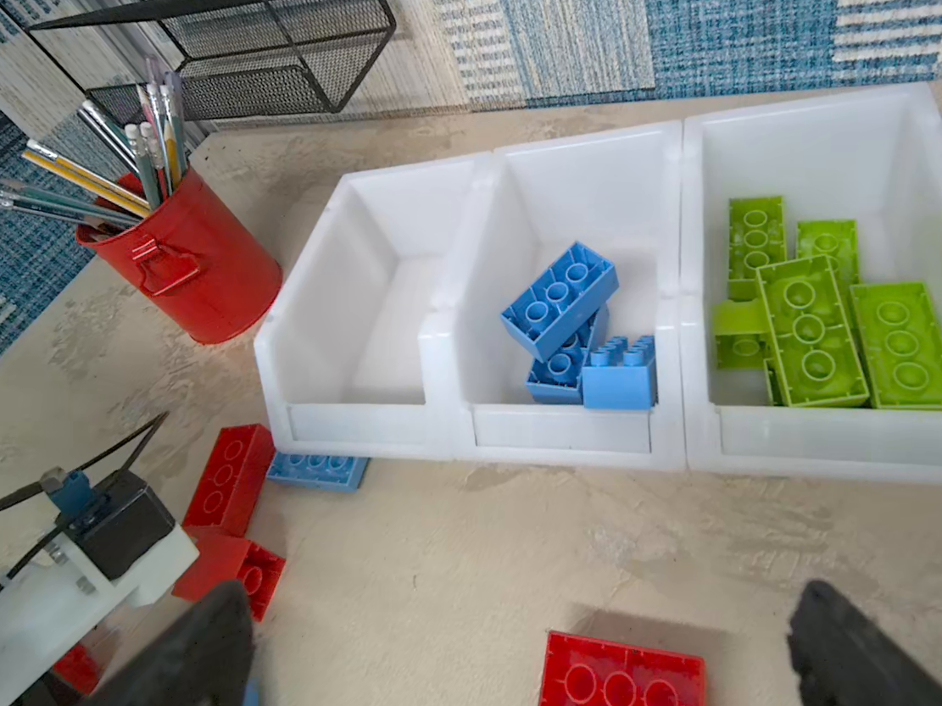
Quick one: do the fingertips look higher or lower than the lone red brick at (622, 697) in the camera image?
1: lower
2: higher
2
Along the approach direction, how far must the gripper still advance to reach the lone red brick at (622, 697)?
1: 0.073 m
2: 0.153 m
1
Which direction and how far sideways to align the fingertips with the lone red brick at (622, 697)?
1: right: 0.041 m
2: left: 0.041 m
1
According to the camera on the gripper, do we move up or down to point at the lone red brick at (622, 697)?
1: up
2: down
2
